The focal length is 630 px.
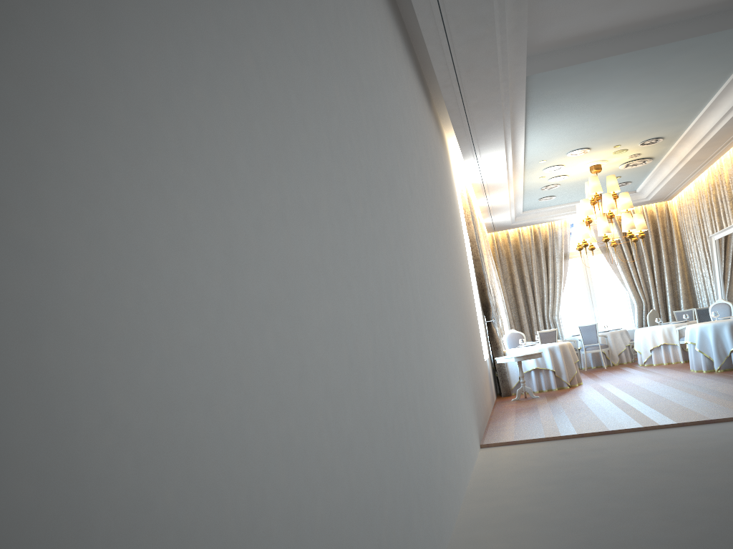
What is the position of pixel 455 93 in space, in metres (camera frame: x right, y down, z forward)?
(1.06, -2.15, 7.53)

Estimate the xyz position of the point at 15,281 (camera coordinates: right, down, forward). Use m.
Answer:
(-0.46, 0.01, 0.84)

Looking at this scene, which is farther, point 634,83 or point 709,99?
point 709,99

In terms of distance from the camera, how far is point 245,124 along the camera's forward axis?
68.5 inches

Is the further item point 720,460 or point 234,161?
point 720,460

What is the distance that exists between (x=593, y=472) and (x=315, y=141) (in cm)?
398

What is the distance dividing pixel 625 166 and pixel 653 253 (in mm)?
4604

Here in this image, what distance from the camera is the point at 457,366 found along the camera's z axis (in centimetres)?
610

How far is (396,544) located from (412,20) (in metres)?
5.61

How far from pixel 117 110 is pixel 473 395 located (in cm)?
654

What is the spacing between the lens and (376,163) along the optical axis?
12.0 feet

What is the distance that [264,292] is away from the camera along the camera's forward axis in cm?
167

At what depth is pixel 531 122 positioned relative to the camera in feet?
32.3

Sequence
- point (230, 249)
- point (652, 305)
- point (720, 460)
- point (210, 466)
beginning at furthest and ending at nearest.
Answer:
point (652, 305)
point (720, 460)
point (230, 249)
point (210, 466)

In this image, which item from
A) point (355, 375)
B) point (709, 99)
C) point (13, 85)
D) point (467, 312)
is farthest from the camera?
point (709, 99)

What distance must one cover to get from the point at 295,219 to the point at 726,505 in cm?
337

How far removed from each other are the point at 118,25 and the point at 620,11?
730cm

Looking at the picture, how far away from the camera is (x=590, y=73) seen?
8221 mm

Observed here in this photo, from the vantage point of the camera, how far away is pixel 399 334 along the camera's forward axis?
344 cm

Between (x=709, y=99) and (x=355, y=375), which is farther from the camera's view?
(x=709, y=99)

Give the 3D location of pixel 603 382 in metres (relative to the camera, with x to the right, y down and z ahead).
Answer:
(4.45, 2.03, 11.94)

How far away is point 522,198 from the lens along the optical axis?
1511cm

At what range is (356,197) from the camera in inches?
117
